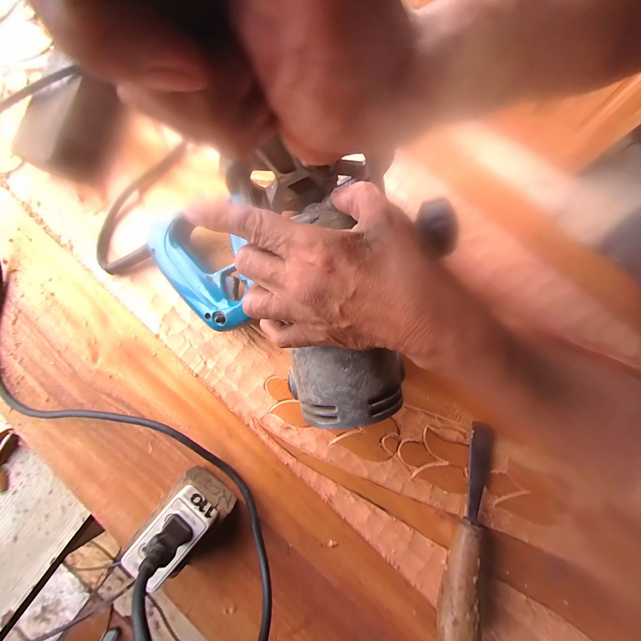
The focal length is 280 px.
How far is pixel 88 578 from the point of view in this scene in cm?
114.4

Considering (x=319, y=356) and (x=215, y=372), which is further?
(x=215, y=372)

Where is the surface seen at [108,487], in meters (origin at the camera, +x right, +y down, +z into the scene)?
(-0.233, 0.184, 0.313)

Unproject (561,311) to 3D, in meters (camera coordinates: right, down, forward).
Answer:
(0.266, -0.009, 0.315)

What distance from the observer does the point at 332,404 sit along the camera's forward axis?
22.7 cm

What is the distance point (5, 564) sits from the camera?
1.101ft

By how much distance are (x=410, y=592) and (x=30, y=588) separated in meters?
0.431

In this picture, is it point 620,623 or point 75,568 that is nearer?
point 620,623

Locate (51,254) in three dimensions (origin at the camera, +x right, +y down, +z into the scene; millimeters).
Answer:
(-324, -79, 343)

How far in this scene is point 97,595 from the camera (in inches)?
44.71

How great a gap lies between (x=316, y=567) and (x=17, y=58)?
715 mm

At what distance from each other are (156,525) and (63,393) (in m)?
0.192

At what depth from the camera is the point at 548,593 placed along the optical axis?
28.7 cm

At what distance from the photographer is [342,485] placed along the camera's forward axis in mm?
309

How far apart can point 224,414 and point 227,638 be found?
0.768 ft

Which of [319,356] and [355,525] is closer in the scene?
[319,356]

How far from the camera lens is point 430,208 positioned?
21.7 cm

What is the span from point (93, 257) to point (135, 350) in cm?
12.6

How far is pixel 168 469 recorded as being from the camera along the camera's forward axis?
1.032 ft

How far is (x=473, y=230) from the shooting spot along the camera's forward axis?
331 mm

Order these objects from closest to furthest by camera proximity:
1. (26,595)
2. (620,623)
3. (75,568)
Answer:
(620,623) → (26,595) → (75,568)

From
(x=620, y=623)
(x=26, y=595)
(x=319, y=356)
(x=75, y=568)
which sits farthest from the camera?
(x=75, y=568)

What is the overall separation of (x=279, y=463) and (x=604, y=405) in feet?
0.942
